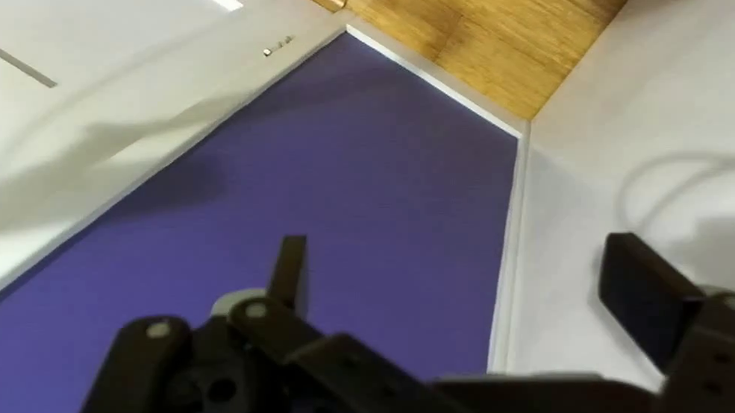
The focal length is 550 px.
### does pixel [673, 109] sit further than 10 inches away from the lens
Yes

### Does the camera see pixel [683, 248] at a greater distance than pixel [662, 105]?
No

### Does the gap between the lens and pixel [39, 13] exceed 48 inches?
No

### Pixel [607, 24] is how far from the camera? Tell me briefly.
44.7 inches from the camera.

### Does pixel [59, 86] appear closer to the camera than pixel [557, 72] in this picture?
Yes

